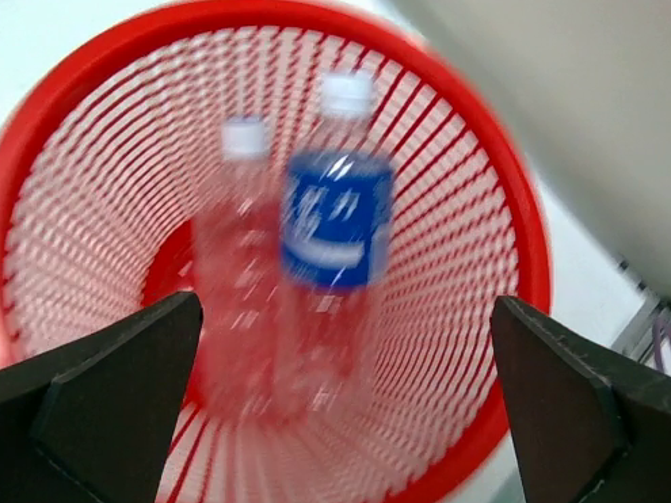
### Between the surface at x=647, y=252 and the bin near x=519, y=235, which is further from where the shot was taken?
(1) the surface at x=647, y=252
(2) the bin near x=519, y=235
1

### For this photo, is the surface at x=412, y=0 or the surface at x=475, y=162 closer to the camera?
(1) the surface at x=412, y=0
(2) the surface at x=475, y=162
2

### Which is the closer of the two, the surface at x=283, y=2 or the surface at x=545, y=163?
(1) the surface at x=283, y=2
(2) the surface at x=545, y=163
1

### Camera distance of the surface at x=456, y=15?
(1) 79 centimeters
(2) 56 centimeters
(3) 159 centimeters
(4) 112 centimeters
2

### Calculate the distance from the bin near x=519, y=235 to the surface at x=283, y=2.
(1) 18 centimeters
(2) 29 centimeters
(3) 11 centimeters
1

